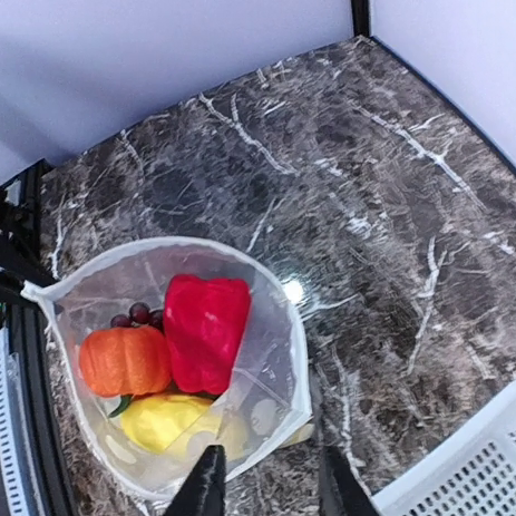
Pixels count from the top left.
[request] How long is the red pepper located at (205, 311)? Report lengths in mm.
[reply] About 82 mm, I think.
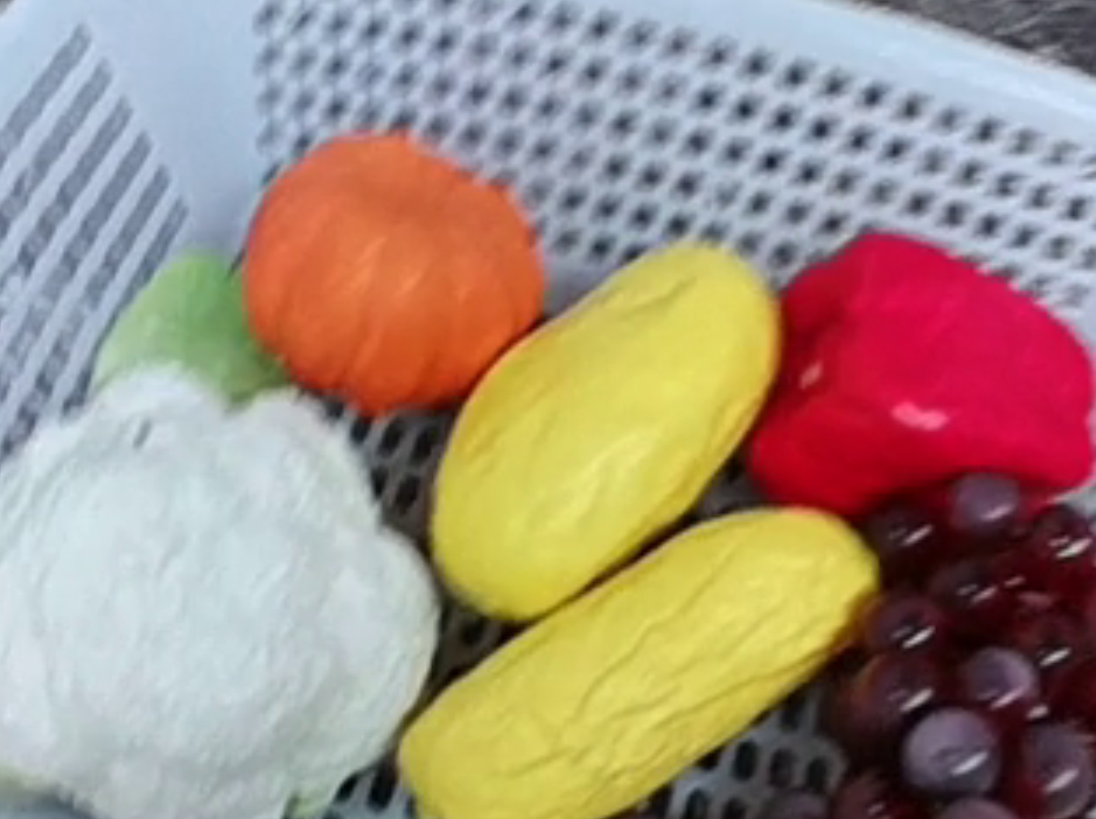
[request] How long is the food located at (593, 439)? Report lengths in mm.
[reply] About 105 mm, I think.
